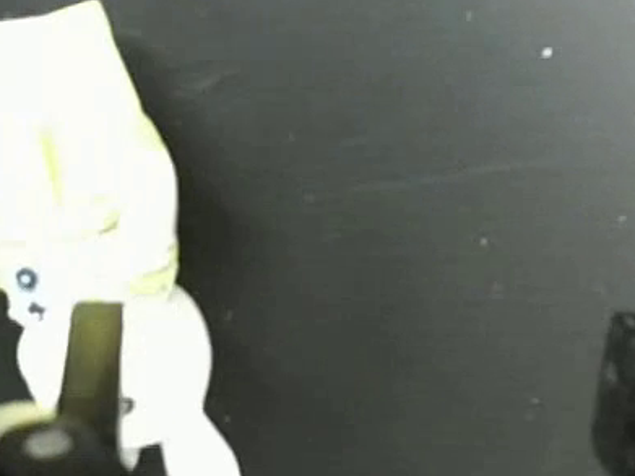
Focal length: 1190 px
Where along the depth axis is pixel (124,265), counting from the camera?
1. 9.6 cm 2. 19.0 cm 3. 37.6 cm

2

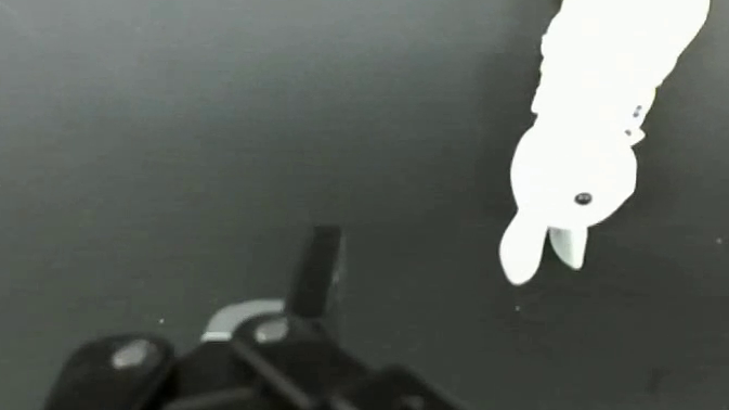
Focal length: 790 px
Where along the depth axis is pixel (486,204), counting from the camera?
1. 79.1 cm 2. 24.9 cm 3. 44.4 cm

2

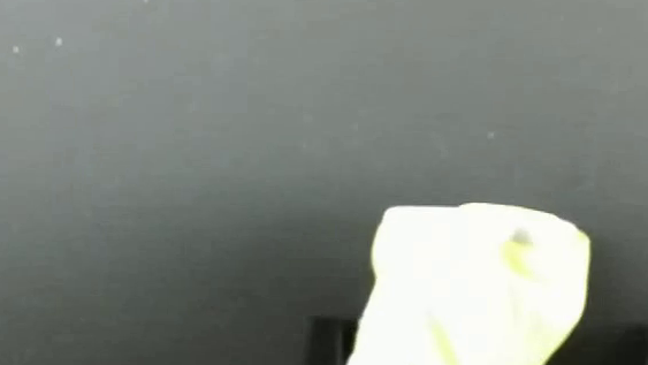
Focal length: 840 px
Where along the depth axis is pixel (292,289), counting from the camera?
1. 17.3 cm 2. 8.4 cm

1

